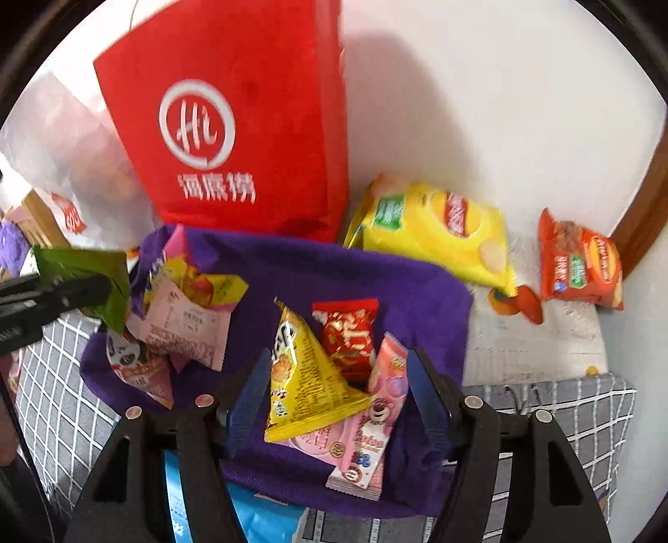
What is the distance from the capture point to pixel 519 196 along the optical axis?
0.266 metres

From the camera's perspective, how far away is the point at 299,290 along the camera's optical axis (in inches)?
9.41

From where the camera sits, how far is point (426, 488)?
118 mm

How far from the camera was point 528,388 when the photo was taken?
17.5 cm

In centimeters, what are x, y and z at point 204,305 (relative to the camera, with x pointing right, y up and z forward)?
(-11.5, -1.8, 19.7)

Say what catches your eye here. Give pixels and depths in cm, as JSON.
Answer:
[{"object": "red sachet", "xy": [349, 330], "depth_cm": 19.8}, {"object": "glossy yellow triangular packet", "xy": [305, 376], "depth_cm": 14.5}, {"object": "puffy yellow crisp bag", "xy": [439, 230], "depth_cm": 23.7}, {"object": "stiff red non-woven bag", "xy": [234, 121], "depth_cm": 15.0}, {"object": "pink wrapper", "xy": [376, 426], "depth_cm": 15.5}]

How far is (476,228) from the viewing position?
0.794ft

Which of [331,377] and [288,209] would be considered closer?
[331,377]

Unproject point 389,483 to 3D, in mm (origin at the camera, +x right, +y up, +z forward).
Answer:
(35, -141, 140)

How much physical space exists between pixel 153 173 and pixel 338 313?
24.4cm

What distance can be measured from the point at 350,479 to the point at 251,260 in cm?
21.9

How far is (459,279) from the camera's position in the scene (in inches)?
8.63

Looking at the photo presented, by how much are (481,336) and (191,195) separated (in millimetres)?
323

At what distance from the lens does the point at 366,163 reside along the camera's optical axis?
287 millimetres

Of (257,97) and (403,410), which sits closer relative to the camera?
(257,97)

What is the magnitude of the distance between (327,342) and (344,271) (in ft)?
0.232

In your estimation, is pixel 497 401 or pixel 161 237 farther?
pixel 161 237

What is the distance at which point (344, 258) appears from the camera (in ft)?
0.763
